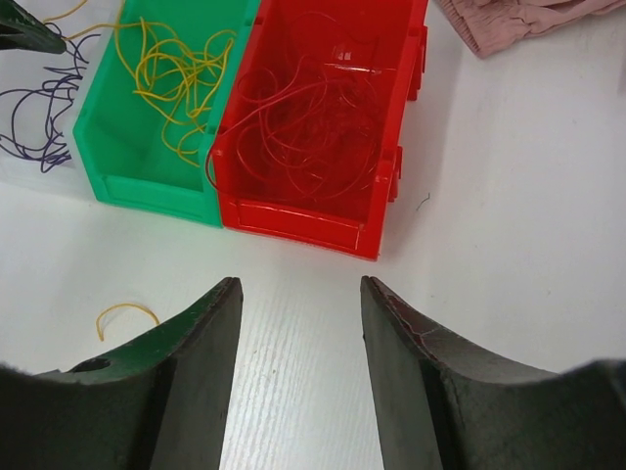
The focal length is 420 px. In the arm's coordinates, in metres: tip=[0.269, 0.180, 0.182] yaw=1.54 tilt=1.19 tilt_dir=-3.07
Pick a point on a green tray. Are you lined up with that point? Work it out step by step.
Green tray: pixel (122, 144)
Where the gripper would land if lowered vertically: (358, 325)
Gap right in the image: about -0.189 m
Gap up in the image: about 0.151 m
Image right, in the arm's axes = (cos(yaw), sin(yaw)) = (cos(1.54), sin(1.54)) = (0.031, 1.000)
Image up, in the arm's axes = (-sin(yaw), cos(yaw)) = (-1.000, 0.031)
Move = gap right * image right + gap up * image up = -0.189 * (0.031, 1.000) + 0.151 * (-1.000, 0.031) = (-0.157, -0.184) m
New position = tip + move = (0.269, 0.180) + (-0.157, -0.184) = (0.112, -0.004) m
Length of the move = sqrt((-0.157)^2 + (-0.184)^2) = 0.242 m
Lined up (within 0.02 m)? 0.242 >= 0.02, so no
